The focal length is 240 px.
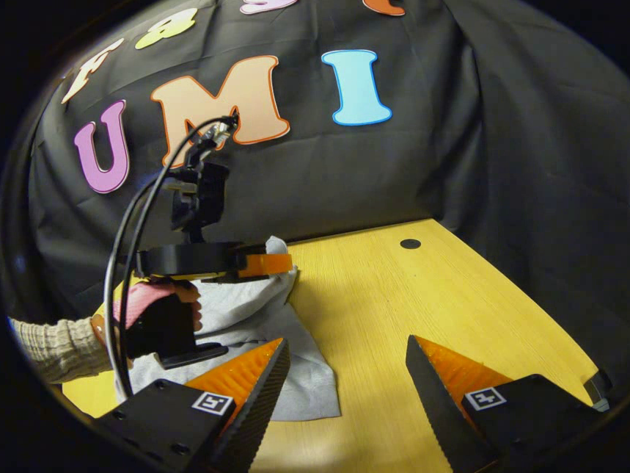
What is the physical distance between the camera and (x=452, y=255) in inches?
19.03

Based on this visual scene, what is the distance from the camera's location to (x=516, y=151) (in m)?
0.518

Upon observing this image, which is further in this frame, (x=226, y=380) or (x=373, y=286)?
(x=373, y=286)

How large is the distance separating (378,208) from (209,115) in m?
0.581

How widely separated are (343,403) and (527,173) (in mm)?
853

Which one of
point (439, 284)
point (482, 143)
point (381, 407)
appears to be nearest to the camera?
point (381, 407)

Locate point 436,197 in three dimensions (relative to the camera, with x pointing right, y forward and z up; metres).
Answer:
(0.394, 0.695, 0.151)

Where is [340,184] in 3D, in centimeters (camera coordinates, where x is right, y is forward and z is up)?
(6.9, 63.7, 16.3)

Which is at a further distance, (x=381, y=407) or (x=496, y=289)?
(x=496, y=289)

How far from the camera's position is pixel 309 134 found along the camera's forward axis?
58.9 cm

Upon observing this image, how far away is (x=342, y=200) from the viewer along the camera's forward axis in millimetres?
652

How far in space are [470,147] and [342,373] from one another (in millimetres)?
860

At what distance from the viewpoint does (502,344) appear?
9.21 inches

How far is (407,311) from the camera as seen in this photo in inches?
14.13

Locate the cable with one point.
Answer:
[129,216]

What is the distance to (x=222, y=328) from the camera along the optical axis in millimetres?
351

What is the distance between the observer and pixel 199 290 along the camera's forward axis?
1.592 ft

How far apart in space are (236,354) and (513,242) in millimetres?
929
